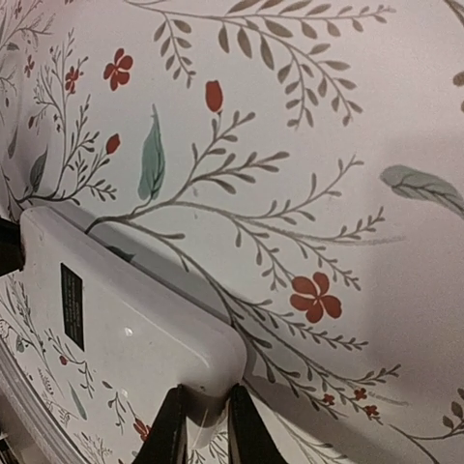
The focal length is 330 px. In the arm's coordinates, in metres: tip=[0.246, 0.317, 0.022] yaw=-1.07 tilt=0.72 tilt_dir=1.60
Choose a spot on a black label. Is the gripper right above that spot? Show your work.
Black label: pixel (71, 280)
Where the gripper would land: (206, 400)
Gap right in the image ≈ -0.062 m
Gap up in the image ≈ 0.030 m
Image right, in the arm's axes = (cos(yaw), sin(yaw)) = (cos(-1.07), sin(-1.07)) = (0.480, -0.877)
Image up, in the arm's axes = (-sin(yaw), cos(yaw)) = (0.877, 0.480)
Move = gap right × image right + gap up × image up = -0.062 × (0.480, -0.877) + 0.030 × (0.877, 0.480) = (-0.003, 0.069) m
Target = tip + move = (0.246, 0.317) + (-0.003, 0.069) = (0.243, 0.386) m
Length of the move = √((-0.003)² + 0.069²) = 0.069 m
Lined up (within 0.02 m)? 0.069 ≥ 0.02, so no
